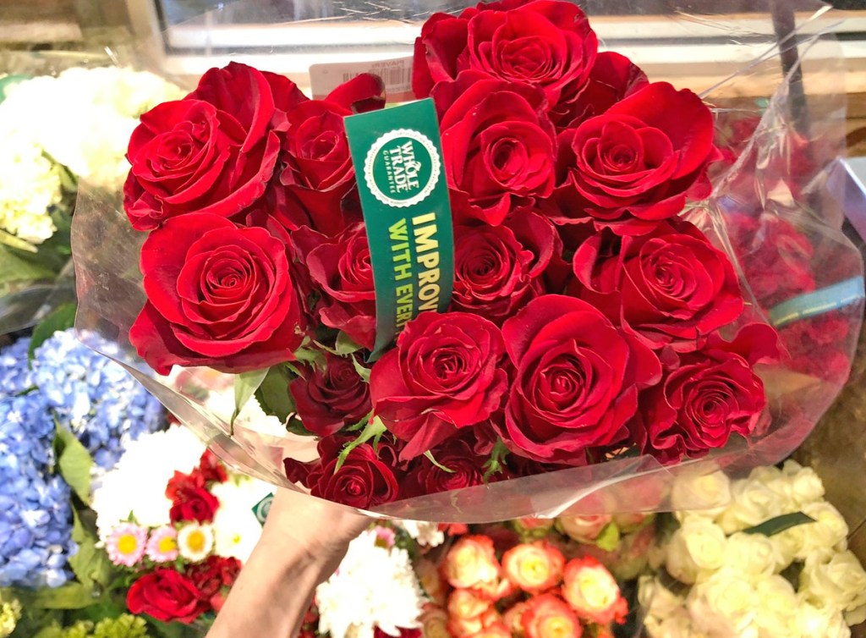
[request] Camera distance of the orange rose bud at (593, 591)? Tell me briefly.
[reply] That's 788 mm.
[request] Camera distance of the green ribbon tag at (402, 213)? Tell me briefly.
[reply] That's 495 mm.
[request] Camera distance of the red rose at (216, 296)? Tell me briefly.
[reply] That's 517 mm.
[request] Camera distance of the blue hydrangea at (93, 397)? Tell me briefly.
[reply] That's 827 mm.
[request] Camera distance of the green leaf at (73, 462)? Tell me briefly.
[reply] That's 807 mm.
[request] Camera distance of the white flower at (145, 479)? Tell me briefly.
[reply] That's 809 mm.
